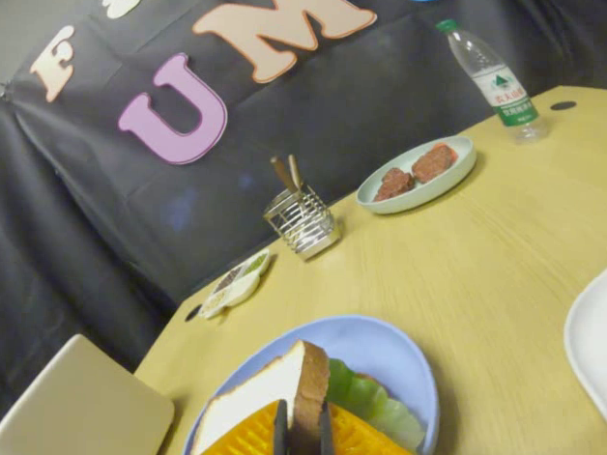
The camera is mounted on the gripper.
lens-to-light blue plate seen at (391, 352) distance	18.9 centimeters
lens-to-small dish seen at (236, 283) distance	58.5 centimeters
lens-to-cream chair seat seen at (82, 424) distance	19.6 centimeters
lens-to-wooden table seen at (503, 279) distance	20.1 centimeters
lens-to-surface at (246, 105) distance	77.5 centimeters
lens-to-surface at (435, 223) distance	34.7 centimeters
